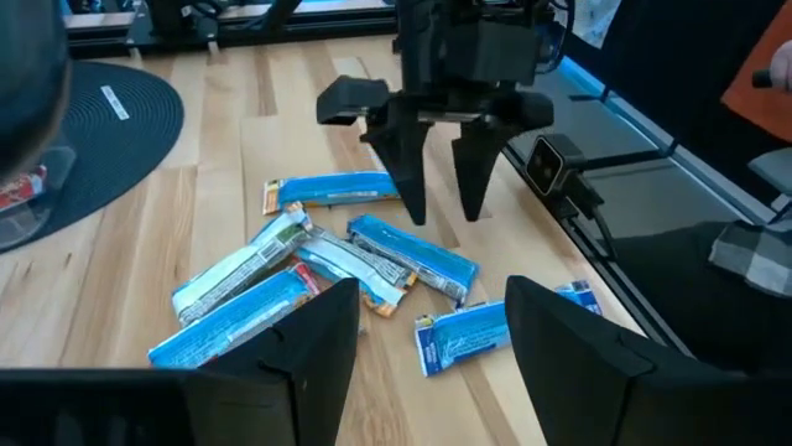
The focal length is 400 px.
> does the gripper need to shift left to line up with the bars seen at 373,268
Reply YES or NO.
YES
> Along the approach direction, how far must the gripper still advance to reach the bars seen at 373,268?
That'd be 0.182 metres.
